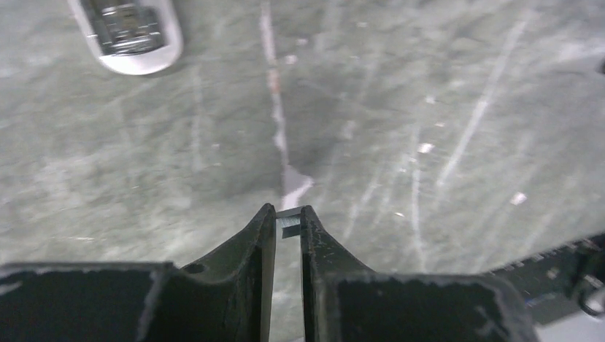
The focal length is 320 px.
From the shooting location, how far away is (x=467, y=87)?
0.175m

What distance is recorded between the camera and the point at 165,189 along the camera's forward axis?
5.90 inches

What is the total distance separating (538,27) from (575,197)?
0.163 metres

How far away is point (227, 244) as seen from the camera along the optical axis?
0.307 feet

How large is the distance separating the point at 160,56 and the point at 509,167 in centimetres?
22.3

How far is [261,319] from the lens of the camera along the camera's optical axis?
86 millimetres

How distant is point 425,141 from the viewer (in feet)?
0.600

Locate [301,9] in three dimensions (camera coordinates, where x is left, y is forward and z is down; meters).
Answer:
(0.001, 0.132, -0.068)

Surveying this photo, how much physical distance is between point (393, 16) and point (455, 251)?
0.592 ft

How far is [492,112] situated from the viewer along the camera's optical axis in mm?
188

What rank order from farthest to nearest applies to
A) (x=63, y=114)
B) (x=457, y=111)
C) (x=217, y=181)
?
1. (x=457, y=111)
2. (x=217, y=181)
3. (x=63, y=114)

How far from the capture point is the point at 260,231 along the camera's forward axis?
0.340ft

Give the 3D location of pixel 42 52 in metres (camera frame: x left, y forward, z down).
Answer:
(0.094, 0.113, -0.043)

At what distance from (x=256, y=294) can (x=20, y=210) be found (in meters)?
0.126

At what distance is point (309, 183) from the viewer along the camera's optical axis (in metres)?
0.172

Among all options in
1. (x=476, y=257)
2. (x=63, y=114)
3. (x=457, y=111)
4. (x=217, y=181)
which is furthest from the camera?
(x=476, y=257)

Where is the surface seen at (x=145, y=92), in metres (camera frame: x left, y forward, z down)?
(0.064, 0.128, -0.032)

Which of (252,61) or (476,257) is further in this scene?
(476,257)

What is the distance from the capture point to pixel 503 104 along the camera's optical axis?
188 millimetres

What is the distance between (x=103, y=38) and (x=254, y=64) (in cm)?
5.6

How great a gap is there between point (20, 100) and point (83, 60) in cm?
2.8

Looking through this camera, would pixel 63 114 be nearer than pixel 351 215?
Yes

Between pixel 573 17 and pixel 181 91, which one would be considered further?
pixel 573 17
